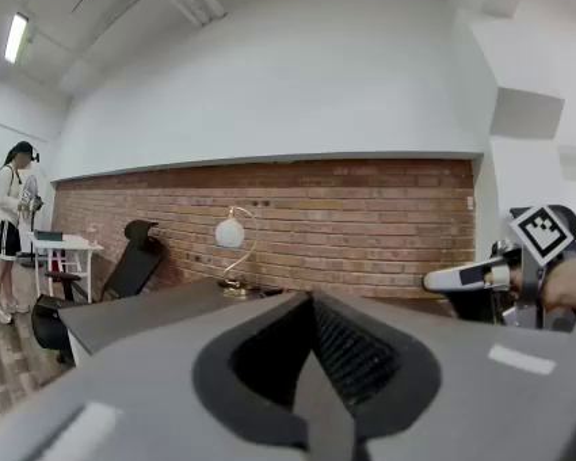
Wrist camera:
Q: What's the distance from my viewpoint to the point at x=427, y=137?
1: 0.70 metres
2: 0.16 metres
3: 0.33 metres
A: 1: 0.70 metres
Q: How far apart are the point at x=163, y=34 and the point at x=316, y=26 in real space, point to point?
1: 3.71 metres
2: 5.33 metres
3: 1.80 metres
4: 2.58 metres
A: 3: 1.80 metres
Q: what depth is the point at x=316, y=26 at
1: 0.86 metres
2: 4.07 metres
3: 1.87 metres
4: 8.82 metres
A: 1: 0.86 metres
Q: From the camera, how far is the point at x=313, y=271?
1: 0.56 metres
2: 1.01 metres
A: 2: 1.01 metres
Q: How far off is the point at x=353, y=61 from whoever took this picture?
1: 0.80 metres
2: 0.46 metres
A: 1: 0.80 metres
